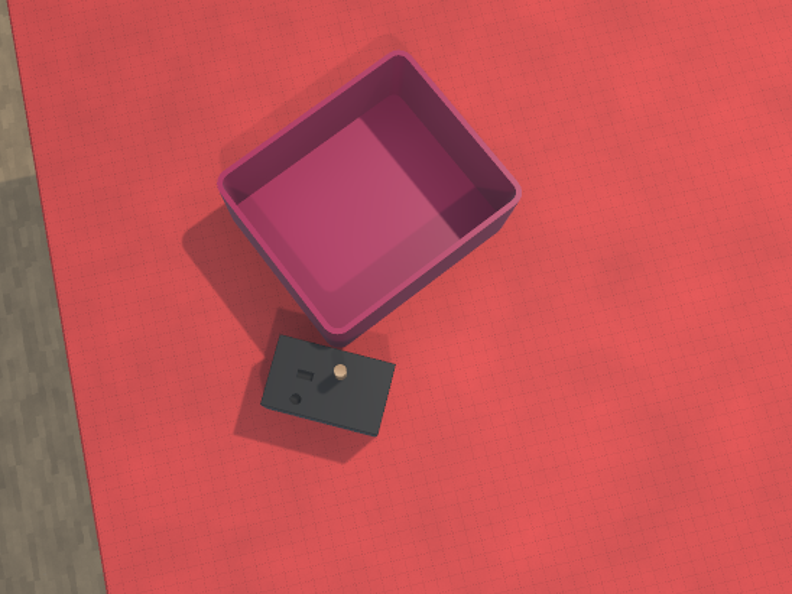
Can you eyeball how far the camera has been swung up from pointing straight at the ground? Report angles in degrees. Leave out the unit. 13
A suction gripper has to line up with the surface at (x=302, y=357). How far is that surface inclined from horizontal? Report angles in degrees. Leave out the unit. 0
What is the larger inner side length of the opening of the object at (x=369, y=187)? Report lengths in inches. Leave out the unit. 5.4
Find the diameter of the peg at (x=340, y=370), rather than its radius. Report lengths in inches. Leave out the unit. 0.3
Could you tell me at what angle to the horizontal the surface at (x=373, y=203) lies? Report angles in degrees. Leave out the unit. 0
